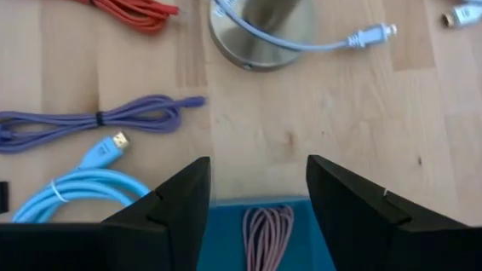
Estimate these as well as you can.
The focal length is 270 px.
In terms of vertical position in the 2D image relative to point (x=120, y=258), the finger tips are further up.
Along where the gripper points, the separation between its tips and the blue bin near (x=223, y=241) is 8 cm.
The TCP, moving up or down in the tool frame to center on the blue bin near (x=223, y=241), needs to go 12 cm down.
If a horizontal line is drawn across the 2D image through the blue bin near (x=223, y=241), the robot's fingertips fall above it.
